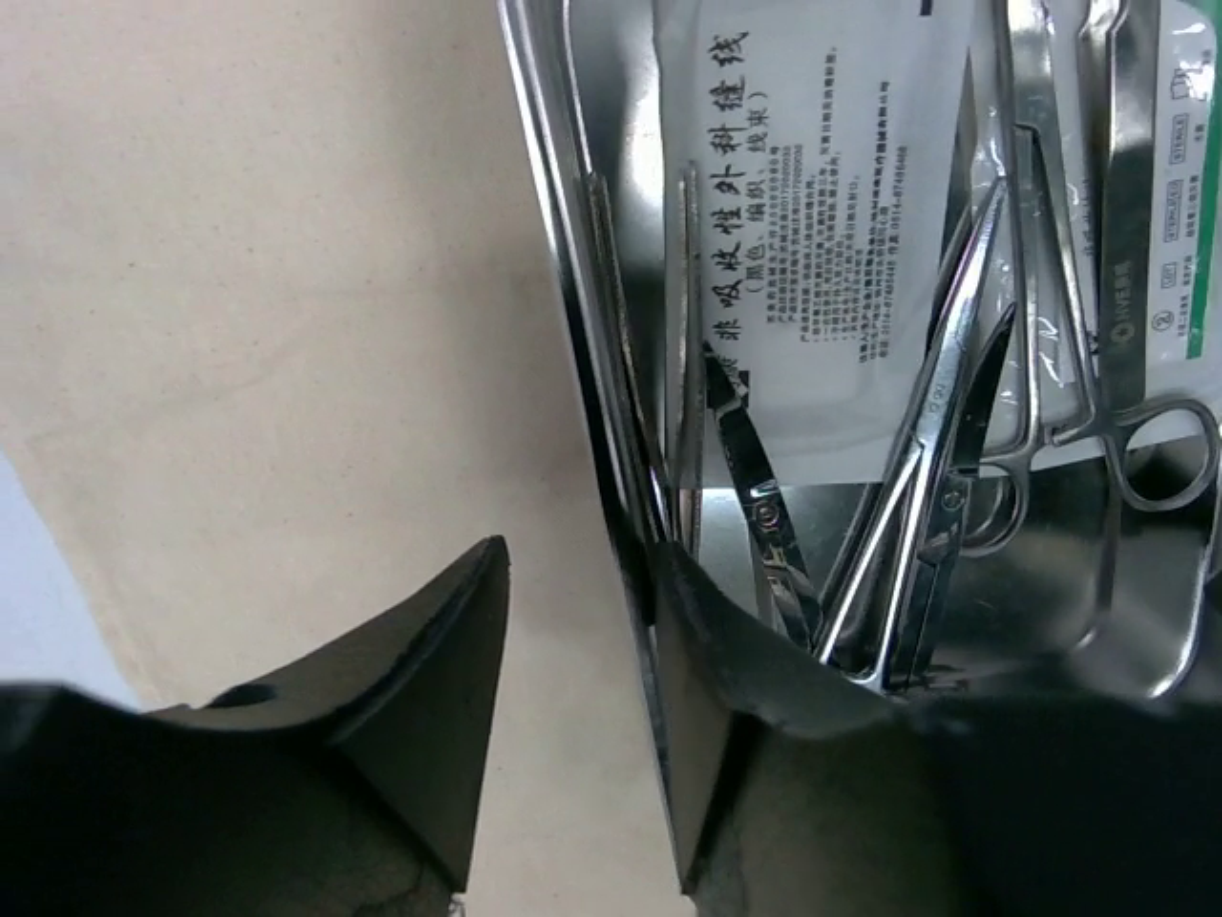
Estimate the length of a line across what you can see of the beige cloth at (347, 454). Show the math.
Actual size ≈ 13.3 cm
Opposite edges: (46, 520), (574, 406)
Apparent size = sqrt((574 - 46)^2 + (520 - 406)^2) = 540 px
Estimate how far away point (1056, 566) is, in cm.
18.6
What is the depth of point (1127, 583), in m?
0.19
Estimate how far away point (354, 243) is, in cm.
15.4
